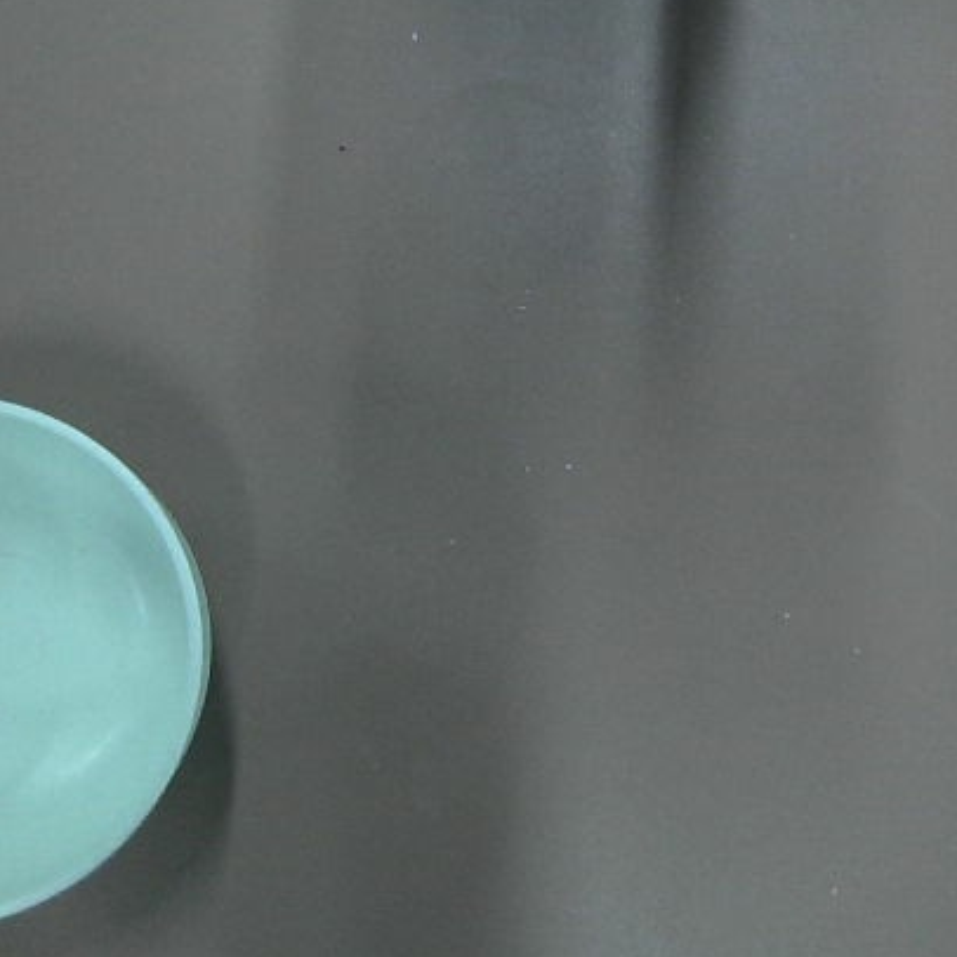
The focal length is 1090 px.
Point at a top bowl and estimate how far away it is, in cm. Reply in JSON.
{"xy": [27, 611], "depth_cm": 32.8}
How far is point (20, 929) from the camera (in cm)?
32.6
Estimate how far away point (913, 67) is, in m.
0.355
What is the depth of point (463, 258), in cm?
34.6
